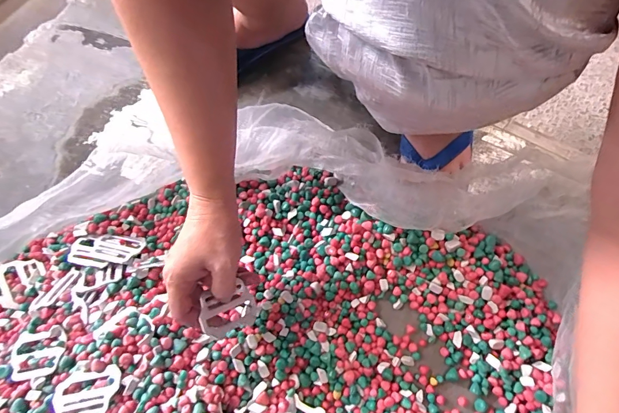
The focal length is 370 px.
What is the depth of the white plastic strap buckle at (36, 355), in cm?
38.5
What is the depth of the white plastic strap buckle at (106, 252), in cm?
45.3
